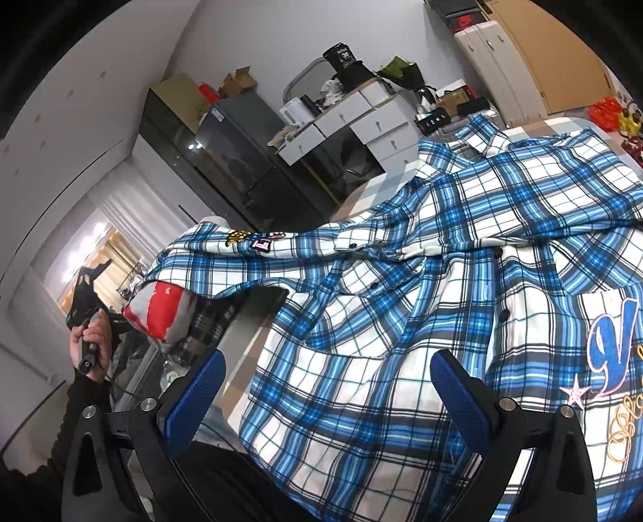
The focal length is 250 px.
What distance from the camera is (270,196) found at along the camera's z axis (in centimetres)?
196.9

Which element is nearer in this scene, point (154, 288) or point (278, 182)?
point (154, 288)

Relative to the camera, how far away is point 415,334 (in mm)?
198

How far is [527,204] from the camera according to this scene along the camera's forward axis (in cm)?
19.3

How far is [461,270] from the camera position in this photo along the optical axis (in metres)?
0.198

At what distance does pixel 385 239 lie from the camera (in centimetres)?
33.9

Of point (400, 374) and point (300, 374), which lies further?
point (300, 374)

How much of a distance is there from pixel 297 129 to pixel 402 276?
1.538m

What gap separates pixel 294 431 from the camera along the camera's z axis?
0.223 m

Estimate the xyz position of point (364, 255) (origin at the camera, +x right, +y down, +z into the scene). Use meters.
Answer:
(0.052, -0.031, 0.351)

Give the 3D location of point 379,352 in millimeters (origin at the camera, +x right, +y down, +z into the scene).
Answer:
(49, 72, 226)

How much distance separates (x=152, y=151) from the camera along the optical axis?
205.0cm

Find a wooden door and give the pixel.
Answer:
(563, 52)

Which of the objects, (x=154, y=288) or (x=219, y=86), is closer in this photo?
(x=154, y=288)

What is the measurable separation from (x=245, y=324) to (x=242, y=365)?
8.4cm

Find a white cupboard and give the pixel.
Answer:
[494,68]

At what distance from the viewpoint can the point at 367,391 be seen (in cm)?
20.1

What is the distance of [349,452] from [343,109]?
1.533m

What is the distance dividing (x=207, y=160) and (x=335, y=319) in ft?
7.435

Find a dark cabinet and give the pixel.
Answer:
[225, 153]
